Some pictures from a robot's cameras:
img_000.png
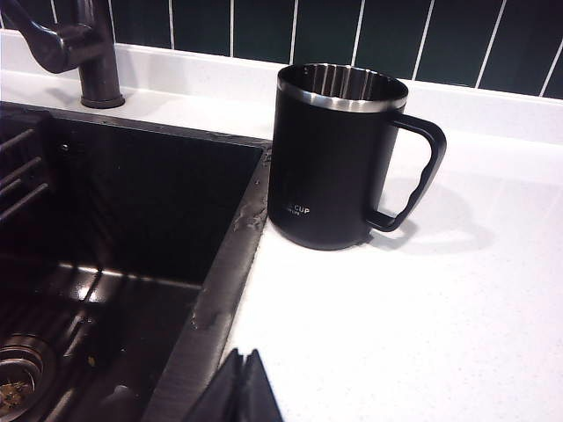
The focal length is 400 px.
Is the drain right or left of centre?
left
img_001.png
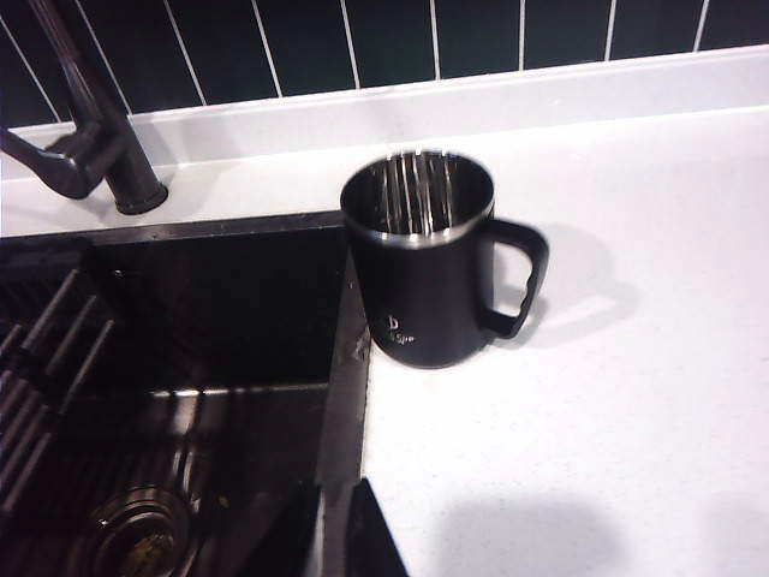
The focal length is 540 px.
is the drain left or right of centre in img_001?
left
